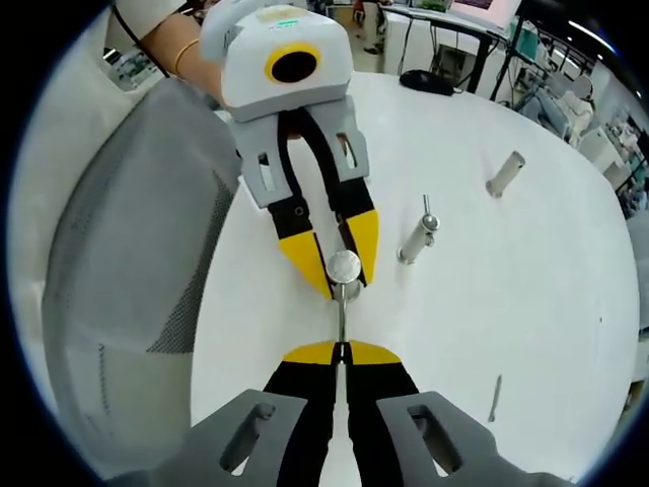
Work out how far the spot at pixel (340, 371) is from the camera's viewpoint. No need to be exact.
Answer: About 0.15 metres from the camera.
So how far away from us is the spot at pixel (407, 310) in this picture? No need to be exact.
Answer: Close to 0.17 metres.
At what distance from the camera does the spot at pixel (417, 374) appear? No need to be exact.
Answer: Estimated at 0.15 metres.
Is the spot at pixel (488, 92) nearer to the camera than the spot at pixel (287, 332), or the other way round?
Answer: The spot at pixel (287, 332) is nearer the lens.
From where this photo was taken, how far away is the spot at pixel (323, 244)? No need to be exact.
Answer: The spot at pixel (323, 244) sits about 0.19 metres away.
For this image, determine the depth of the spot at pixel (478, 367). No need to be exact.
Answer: Around 0.14 metres.
